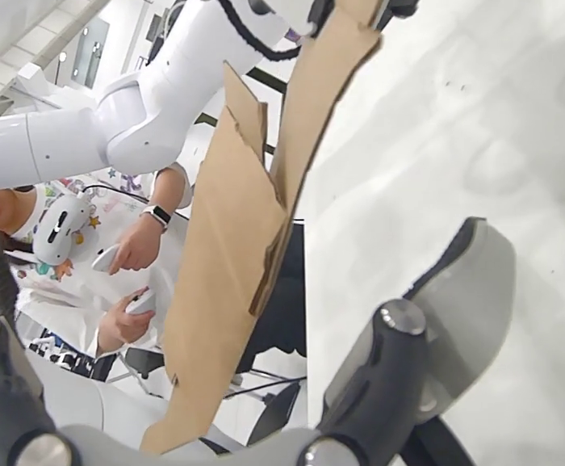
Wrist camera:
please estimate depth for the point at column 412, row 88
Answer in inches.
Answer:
Approximately 16.1in
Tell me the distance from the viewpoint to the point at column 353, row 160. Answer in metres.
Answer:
Approximately 0.471m
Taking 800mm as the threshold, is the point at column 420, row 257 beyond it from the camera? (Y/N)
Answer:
N
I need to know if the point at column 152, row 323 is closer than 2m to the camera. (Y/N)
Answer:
Y
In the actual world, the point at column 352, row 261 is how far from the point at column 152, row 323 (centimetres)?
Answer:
Approximately 58.7cm
